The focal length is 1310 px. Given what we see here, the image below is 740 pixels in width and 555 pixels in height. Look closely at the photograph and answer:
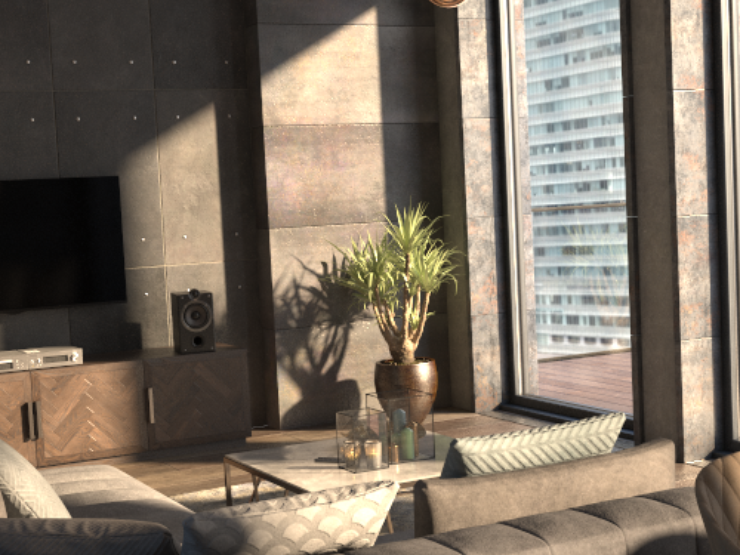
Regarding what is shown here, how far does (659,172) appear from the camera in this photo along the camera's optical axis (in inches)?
252

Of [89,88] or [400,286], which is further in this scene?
[400,286]

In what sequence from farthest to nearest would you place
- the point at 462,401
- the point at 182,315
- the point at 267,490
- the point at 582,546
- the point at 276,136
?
the point at 462,401
the point at 276,136
the point at 182,315
the point at 267,490
the point at 582,546

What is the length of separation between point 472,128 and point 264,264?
1511mm

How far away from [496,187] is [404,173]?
1.88ft

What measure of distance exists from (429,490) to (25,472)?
1.25 m

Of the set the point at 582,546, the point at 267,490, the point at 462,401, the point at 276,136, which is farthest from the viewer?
the point at 462,401

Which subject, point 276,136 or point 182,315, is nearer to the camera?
point 182,315

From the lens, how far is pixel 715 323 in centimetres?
640

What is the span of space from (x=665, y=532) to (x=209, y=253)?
499 cm

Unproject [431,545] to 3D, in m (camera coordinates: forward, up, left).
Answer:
(2.94, -0.61, -0.14)

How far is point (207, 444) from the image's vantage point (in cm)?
726

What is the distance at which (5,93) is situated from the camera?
23.6ft

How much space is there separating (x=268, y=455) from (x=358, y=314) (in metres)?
2.27

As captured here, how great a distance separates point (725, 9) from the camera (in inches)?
247

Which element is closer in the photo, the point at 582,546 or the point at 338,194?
the point at 582,546

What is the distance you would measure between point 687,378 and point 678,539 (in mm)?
3311

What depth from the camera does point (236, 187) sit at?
7820mm

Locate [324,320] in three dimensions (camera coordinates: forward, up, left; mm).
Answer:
(7905, -261, 273)

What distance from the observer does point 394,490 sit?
2970 millimetres

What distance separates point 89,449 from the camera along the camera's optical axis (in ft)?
22.7

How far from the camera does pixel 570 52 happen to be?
292 inches

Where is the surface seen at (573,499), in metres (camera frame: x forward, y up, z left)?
(3.29, -0.56, -0.51)
